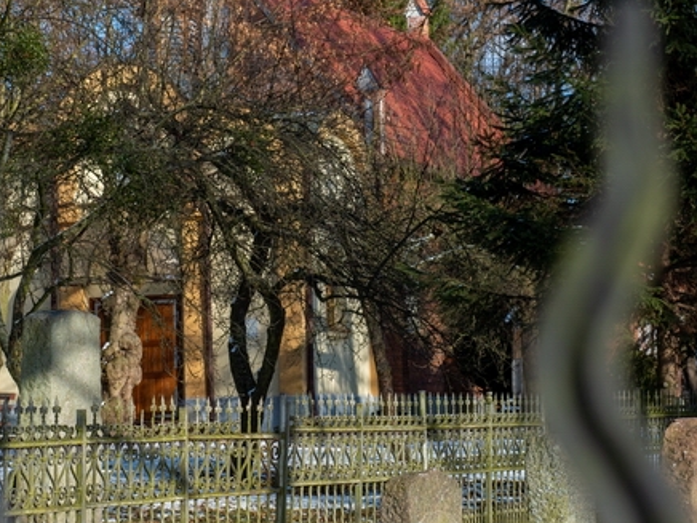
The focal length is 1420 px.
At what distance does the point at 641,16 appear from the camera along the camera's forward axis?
0.51 meters

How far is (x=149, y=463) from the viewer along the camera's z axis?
1245cm

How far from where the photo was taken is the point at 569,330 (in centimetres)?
44

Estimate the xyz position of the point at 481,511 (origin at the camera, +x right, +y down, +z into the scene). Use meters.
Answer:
(1.56, 2.91, 16.58)

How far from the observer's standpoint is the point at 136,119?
54.9 ft

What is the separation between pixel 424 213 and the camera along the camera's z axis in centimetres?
2173

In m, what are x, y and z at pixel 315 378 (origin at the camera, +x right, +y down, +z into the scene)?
(-0.76, 2.70, 32.89)

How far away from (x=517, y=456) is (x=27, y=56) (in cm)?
751

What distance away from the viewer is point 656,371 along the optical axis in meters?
20.2

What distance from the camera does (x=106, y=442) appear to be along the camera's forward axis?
39.7 feet

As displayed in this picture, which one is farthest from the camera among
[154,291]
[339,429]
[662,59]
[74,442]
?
[154,291]

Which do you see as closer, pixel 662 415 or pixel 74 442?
pixel 74 442

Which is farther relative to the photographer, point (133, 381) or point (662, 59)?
point (133, 381)

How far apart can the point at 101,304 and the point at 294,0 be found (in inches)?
247

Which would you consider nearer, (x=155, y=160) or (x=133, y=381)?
(x=155, y=160)

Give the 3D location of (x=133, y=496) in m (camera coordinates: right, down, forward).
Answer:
(-1.84, 2.01, 12.17)

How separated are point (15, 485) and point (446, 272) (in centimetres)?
1101

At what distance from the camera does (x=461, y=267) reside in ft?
69.6

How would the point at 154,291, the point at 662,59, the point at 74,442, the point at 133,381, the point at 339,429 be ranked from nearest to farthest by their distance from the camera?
the point at 74,442
the point at 339,429
the point at 662,59
the point at 133,381
the point at 154,291

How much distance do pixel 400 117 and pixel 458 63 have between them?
16.7ft

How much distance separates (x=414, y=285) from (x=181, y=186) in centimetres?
351

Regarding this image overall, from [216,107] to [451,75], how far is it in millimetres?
10249

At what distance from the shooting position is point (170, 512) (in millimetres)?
12731
